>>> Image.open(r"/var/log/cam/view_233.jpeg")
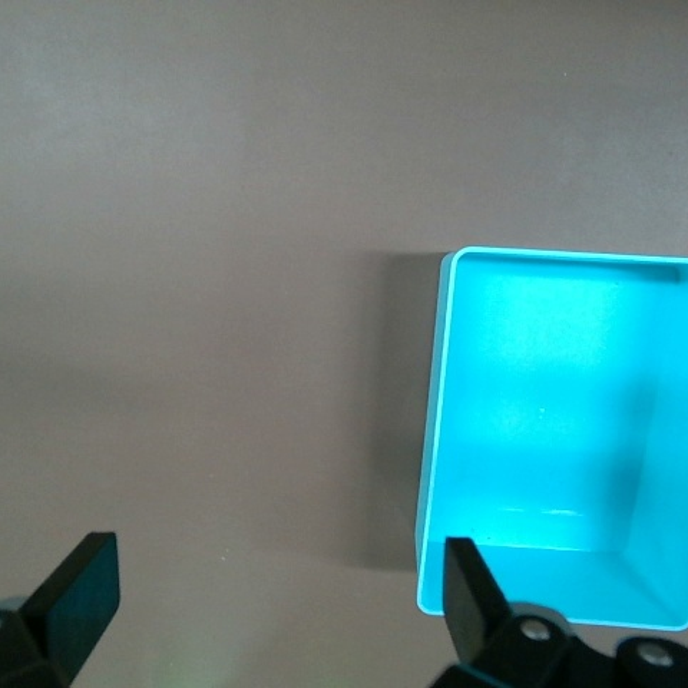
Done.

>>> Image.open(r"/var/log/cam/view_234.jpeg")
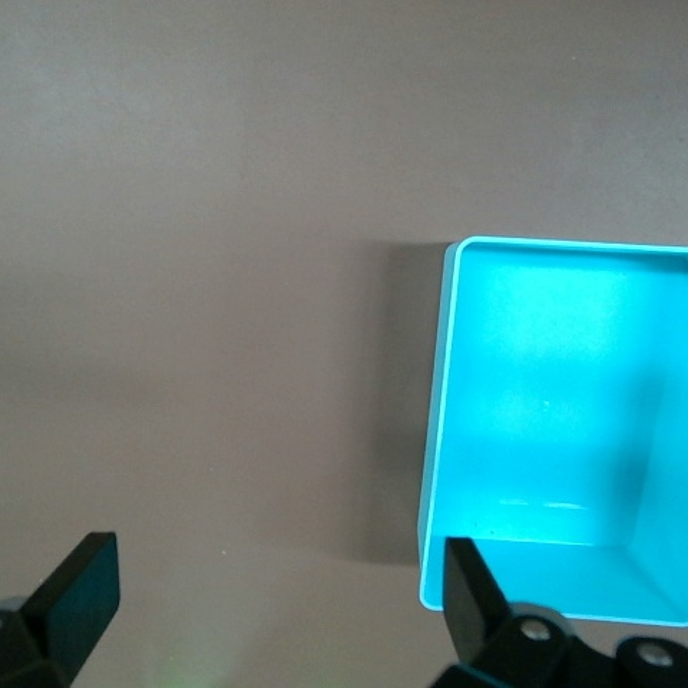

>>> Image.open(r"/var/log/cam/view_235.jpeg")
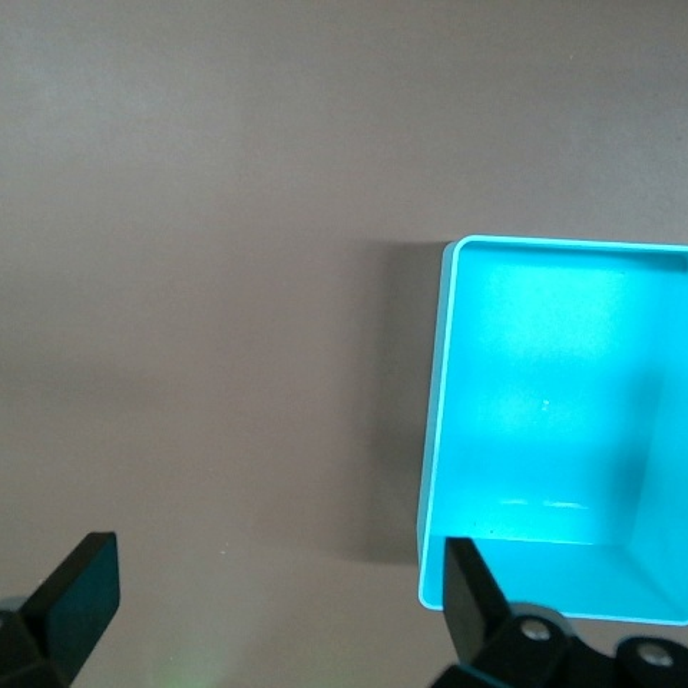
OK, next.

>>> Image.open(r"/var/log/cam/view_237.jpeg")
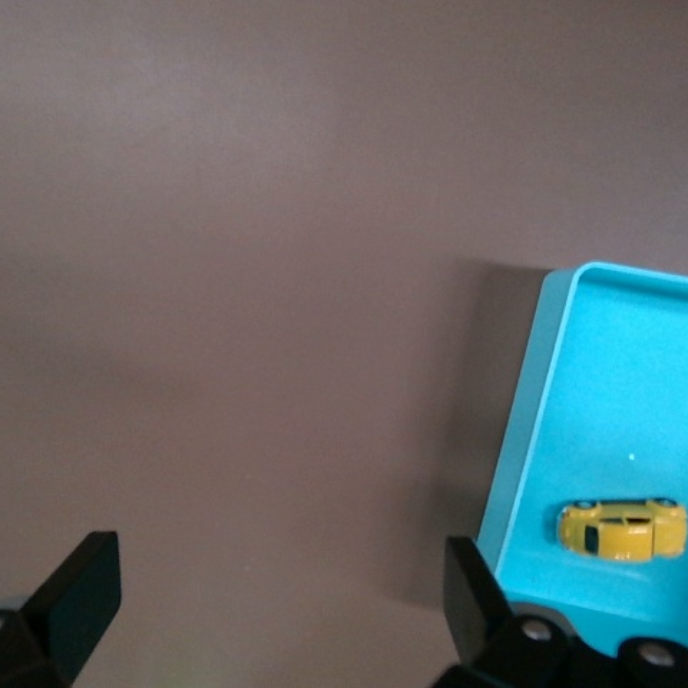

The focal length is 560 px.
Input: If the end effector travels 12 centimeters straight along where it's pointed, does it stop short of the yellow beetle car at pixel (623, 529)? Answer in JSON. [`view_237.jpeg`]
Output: {"estimate": true}
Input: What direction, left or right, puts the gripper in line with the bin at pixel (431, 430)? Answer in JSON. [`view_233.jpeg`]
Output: {"estimate": "right"}
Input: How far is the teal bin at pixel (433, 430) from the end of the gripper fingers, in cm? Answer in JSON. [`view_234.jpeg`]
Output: {"estimate_cm": 32.0}
